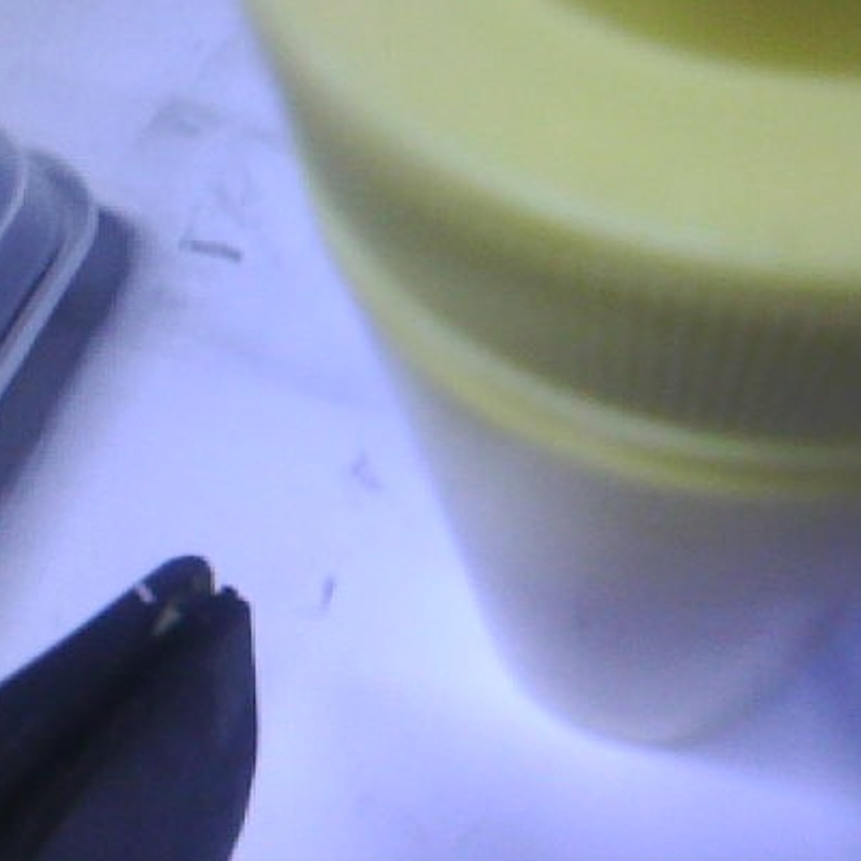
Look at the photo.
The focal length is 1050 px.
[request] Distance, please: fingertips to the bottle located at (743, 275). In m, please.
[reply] About 0.063m.
